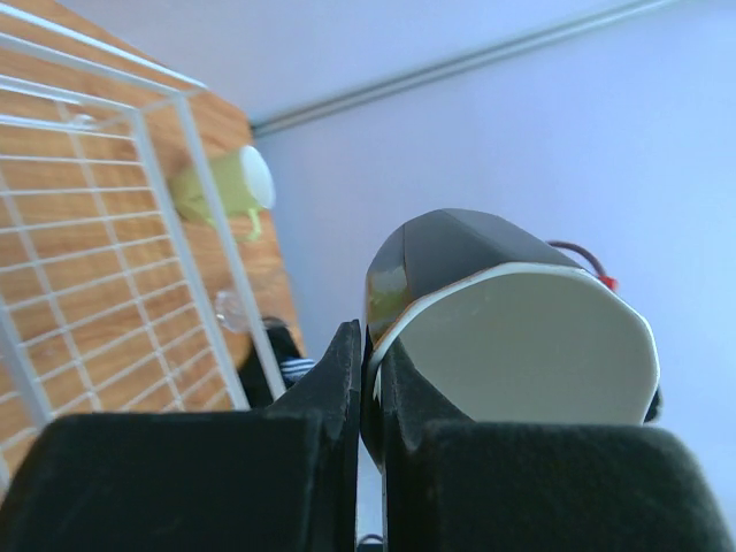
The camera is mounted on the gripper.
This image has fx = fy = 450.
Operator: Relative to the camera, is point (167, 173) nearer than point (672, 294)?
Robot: yes
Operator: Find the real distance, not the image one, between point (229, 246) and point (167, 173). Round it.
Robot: 18 cm
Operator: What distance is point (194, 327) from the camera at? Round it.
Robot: 56 cm
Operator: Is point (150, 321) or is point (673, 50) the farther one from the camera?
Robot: point (673, 50)
